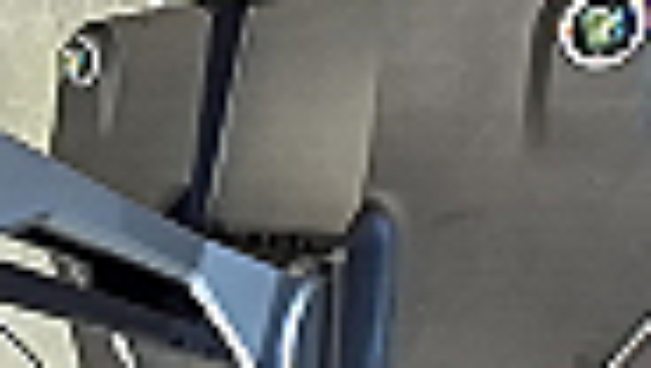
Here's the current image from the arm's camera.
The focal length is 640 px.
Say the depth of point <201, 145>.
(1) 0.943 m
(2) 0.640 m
(2)
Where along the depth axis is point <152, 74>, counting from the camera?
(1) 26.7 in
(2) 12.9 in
(1)
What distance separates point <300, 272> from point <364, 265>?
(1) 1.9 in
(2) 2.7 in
(1)
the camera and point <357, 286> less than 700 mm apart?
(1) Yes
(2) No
(1)
